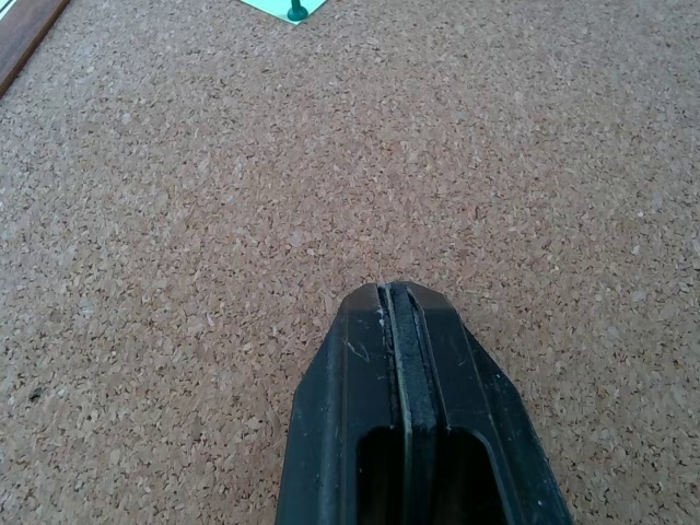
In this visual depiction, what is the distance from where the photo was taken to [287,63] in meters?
0.148

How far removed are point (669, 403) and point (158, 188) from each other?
0.140 meters

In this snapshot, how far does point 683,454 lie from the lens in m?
0.090

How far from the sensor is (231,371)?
10.0 centimetres

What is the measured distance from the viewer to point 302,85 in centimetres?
14.3

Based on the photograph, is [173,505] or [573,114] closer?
[173,505]

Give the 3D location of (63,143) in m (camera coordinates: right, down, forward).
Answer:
(-0.088, -0.038, 0.133)

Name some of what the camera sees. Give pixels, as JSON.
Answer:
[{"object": "small green pin", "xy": [296, 14]}]

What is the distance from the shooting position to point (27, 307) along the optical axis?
108mm

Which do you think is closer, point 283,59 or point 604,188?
point 604,188

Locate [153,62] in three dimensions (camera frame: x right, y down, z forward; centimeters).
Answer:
(-6.8, -7.1, 14.9)

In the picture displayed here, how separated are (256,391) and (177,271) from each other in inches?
1.51

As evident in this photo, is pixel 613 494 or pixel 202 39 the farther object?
pixel 202 39

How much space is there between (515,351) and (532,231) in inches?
1.36

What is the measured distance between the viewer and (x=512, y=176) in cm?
12.4

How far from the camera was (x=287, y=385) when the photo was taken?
98mm

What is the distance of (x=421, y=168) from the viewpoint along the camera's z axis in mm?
126

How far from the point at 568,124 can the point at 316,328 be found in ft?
0.331
